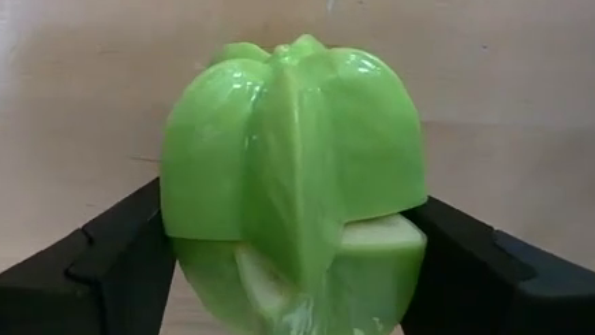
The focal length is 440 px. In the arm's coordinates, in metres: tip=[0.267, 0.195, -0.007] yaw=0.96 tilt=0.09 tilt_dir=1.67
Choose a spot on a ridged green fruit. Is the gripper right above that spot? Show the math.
Ridged green fruit: at (294, 190)
Going straight down, the gripper lands at: (282, 196)
Error right in the picture ~ -0.003 m
Error up in the picture ~ 0.017 m
Picture right, in the arm's axes = (cos(yaw), sin(yaw)) = (cos(0.96), sin(0.96)) = (0.574, 0.819)
Picture up, in the arm's axes = (-sin(yaw), cos(yaw)) = (-0.819, 0.574)
Move = error right * picture right + error up * picture up = -0.003 * (0.574, 0.819) + 0.017 * (-0.819, 0.574) = (-0.016, 0.007) m
Target = tip + move = (0.267, 0.195) + (-0.016, 0.007) = (0.251, 0.202) m
Length of the move = sqrt((-0.016)**2 + 0.007**2) = 0.017 m
Lined up (within 0.02 m)? 0.017 < 0.02, so yes
